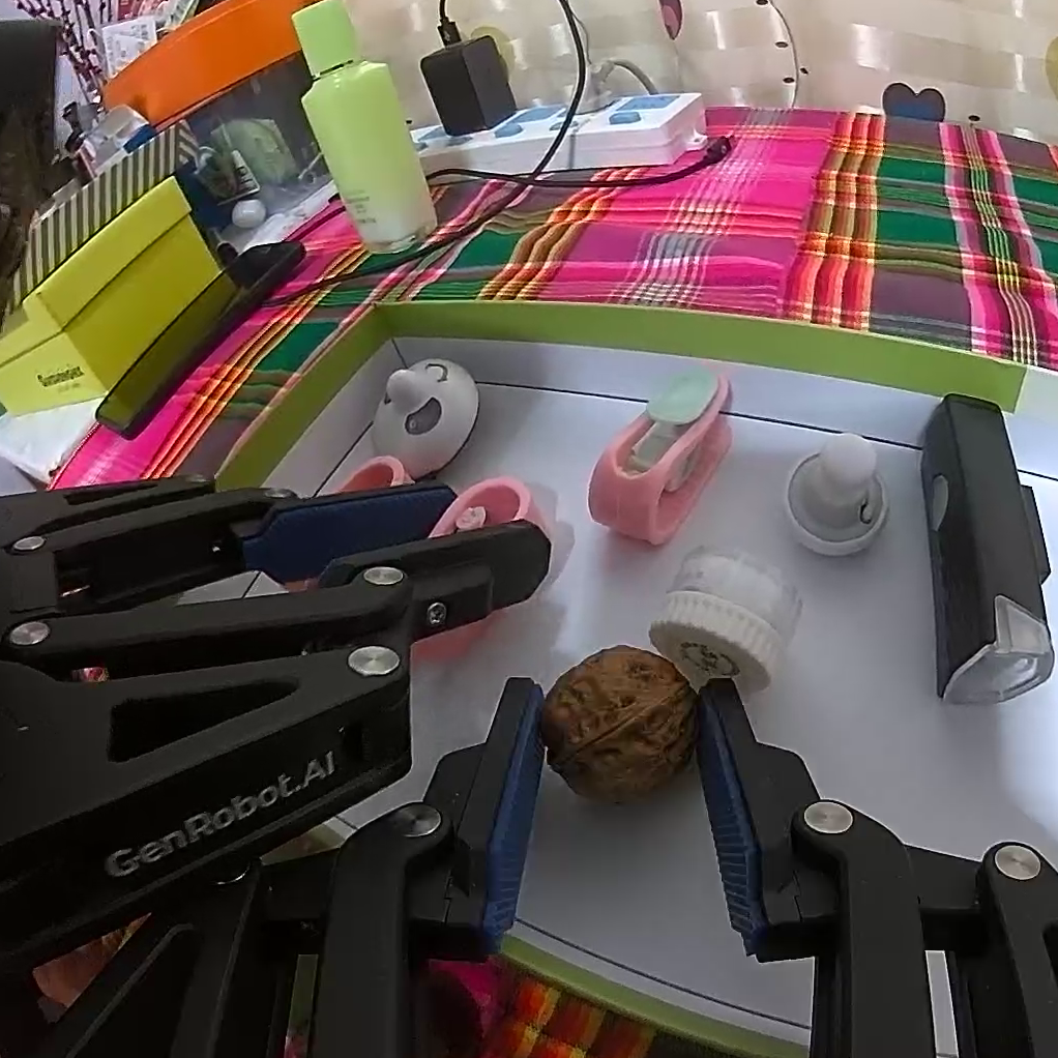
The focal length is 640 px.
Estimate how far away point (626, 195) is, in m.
0.290
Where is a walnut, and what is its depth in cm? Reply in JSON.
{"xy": [620, 719], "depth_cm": 10.7}
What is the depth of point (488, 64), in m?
0.330
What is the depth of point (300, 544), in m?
0.129
